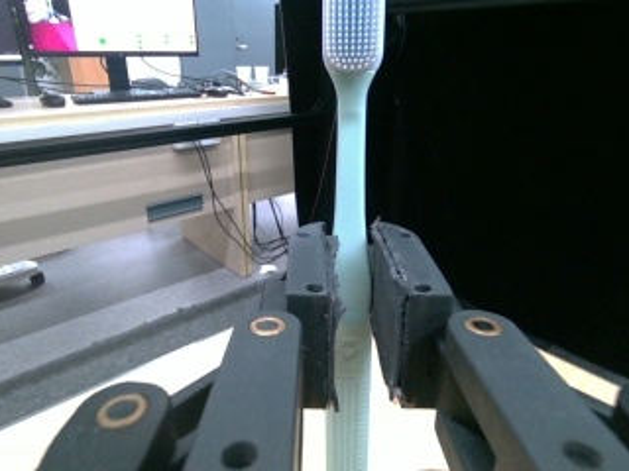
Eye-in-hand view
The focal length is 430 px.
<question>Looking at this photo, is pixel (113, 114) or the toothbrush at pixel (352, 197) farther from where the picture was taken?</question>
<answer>Pixel (113, 114).</answer>
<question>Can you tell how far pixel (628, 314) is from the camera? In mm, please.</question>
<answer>Approximately 912 mm.</answer>
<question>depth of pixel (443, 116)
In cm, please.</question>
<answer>Approximately 120.0 cm.</answer>
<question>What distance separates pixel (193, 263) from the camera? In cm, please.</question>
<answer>Approximately 198.5 cm.</answer>
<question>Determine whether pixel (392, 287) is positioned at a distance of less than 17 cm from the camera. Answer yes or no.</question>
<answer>Yes.</answer>
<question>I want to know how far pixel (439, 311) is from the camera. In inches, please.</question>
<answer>Approximately 3.1 in.</answer>
